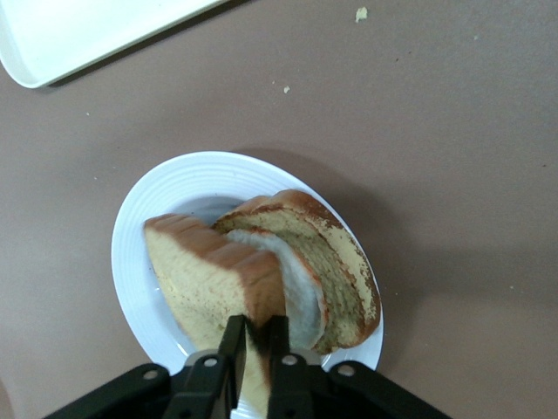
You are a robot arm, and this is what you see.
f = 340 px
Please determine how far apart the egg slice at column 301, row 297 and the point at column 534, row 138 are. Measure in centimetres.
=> About 14.8 centimetres.
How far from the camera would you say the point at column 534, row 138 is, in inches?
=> About 6.8 inches.
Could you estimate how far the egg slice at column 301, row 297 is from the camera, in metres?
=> About 0.183 metres.
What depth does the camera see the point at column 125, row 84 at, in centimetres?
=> About 25.9 centimetres.
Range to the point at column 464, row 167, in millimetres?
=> About 189 millimetres.
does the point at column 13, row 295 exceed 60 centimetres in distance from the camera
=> No.
